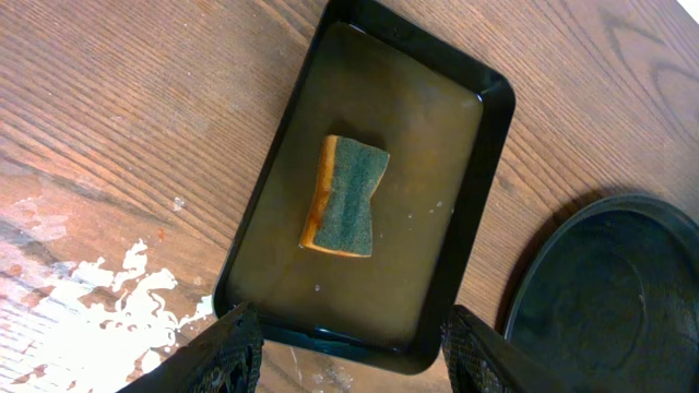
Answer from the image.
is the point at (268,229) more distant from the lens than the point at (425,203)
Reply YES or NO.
NO.
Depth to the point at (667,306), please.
17.1 inches.
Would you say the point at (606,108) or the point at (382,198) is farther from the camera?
The point at (606,108).
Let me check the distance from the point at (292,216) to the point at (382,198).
3.2 inches.
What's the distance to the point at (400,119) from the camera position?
12.7 inches.
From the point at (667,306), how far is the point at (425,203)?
14.2 inches.
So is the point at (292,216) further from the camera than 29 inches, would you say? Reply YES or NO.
NO.
